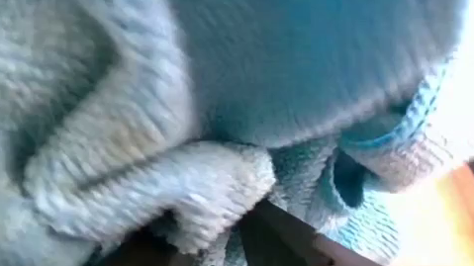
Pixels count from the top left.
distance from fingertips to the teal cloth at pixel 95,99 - 0.060 m.
